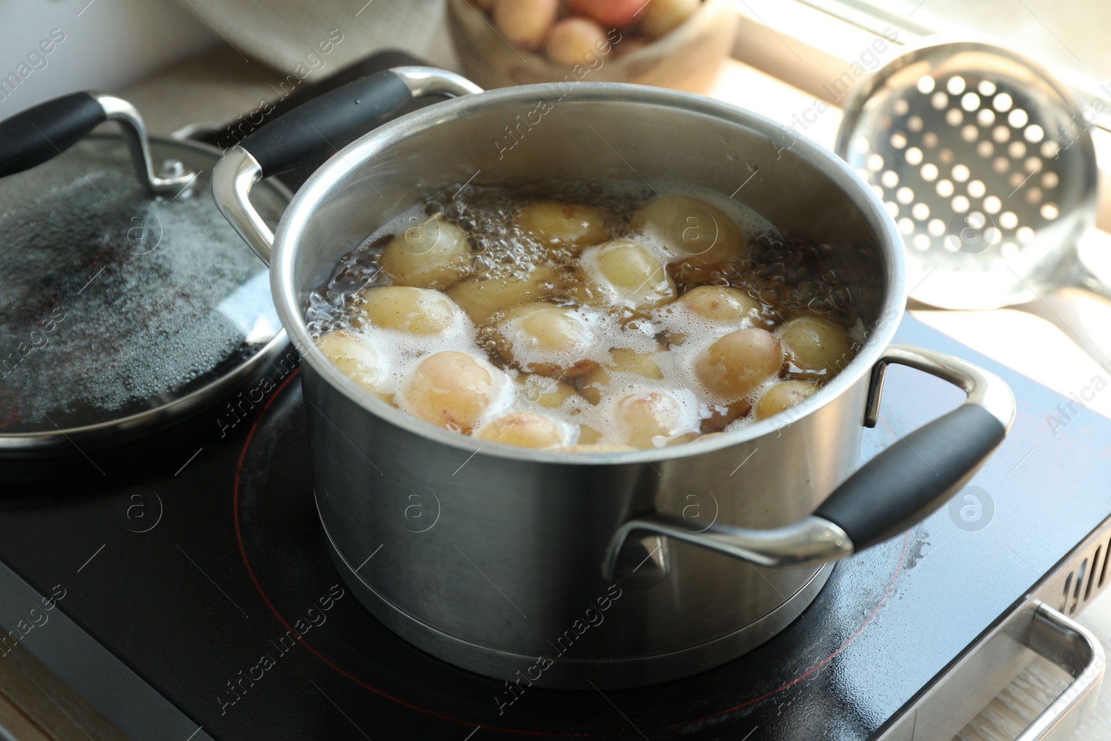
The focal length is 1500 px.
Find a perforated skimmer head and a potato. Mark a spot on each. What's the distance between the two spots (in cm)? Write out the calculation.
Perforated skimmer head: pixel (975, 170), depth ~ 65.1 cm
Potato: pixel (503, 292), depth ~ 54.7 cm
Difference across the image ~ 21.0 cm
Depth difference = 65.1 - 54.7 = 10.4 cm
Distance = sqrt(difference across the image**2 + depth difference**2) = sqrt(21.0**2 + 10.4**2) = 23.4 cm
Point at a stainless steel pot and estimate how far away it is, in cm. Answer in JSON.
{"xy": [597, 512], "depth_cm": 42.2}
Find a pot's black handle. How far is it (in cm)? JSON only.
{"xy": [875, 483], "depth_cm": 41.5}
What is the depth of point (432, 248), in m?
0.558
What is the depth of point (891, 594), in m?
0.505
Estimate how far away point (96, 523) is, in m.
0.526
